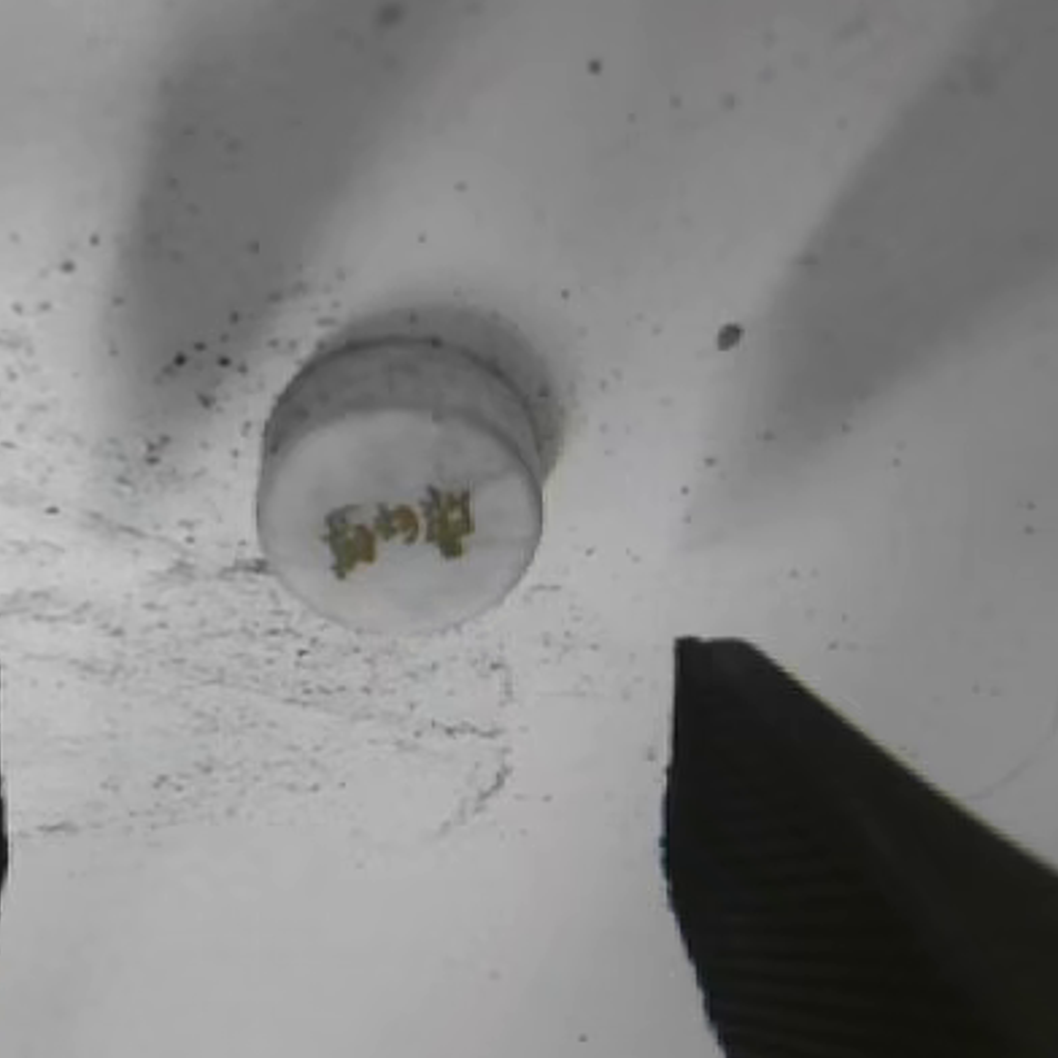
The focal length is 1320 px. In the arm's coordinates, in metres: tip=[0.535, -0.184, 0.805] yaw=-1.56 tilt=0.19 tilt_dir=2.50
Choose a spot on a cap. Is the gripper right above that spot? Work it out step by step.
Cap: at (400, 481)
Going straight down, the gripper lands at: (357, 621)
Offset right in the image ≈ 0.004 m
Offset up in the image ≈ 0.018 m
Image right, in the arm's axes = (cos(yaw), sin(yaw)) = (cos(-1.56), sin(-1.56)) = (0.011, -1.000)
Image up, in the arm's axes = (-sin(yaw), cos(yaw)) = (1.000, 0.011)
Move = offset right × image right + offset up × image up = 0.004 × (0.011, -1.000) + 0.018 × (1.000, 0.011) = (0.018, -0.004) m
Goal = tip + move = (0.535, -0.184) + (0.018, -0.004) = (0.553, -0.188) m
Length of the move = √(0.018² + (-0.004)²) = 0.018 m
Lined up (within 0.02 m)? 0.018 < 0.02, so yes
